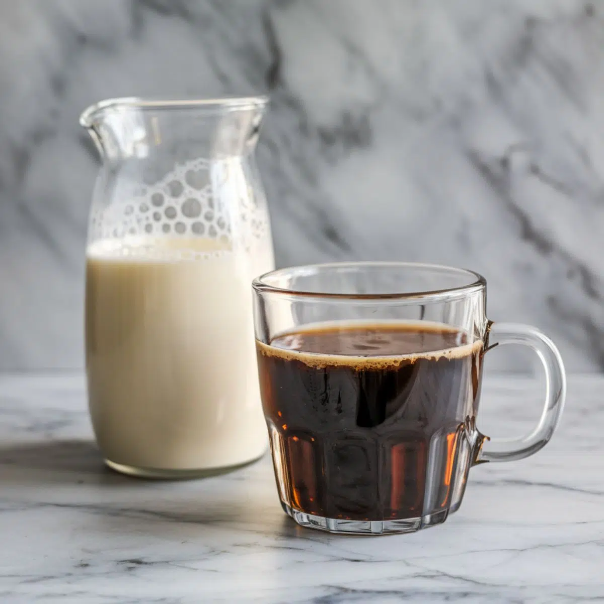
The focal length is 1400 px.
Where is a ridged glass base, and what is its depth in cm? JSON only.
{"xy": [365, 524], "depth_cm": 53.2}
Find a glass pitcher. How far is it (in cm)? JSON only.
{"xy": [174, 284], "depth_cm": 58.2}
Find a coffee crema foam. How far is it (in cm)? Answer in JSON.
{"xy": [361, 359], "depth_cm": 51.4}
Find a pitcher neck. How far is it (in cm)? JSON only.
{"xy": [174, 126], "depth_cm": 58.8}
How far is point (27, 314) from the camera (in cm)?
79.3
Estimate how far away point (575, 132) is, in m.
0.762
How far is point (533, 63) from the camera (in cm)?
75.3
